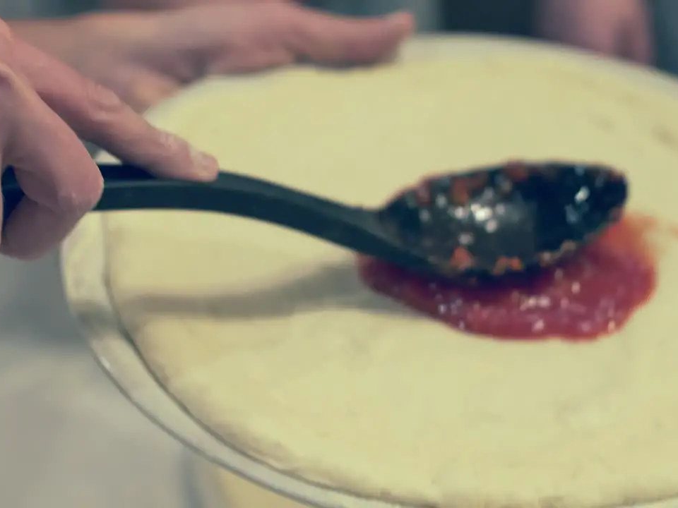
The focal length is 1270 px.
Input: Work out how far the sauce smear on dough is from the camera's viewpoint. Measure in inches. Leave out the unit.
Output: 20.4
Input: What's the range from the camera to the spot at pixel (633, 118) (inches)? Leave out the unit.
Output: 24.0
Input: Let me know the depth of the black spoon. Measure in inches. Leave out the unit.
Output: 20.9
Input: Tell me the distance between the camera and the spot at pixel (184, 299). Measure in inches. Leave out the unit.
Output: 19.9
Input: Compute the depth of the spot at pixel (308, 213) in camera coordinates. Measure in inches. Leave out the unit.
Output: 19.5
